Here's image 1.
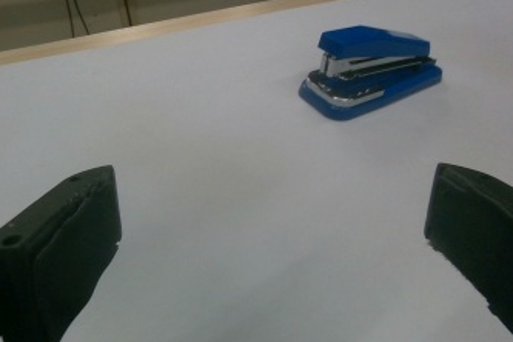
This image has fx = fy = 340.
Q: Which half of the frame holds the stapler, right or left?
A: Right.
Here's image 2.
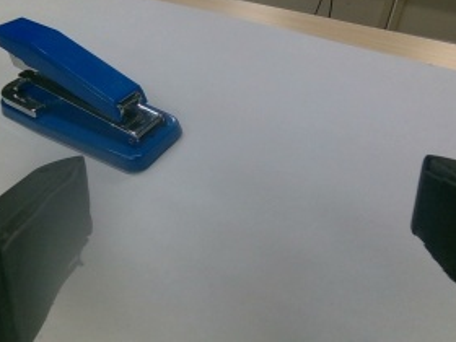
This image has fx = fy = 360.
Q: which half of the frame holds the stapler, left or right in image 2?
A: Left.
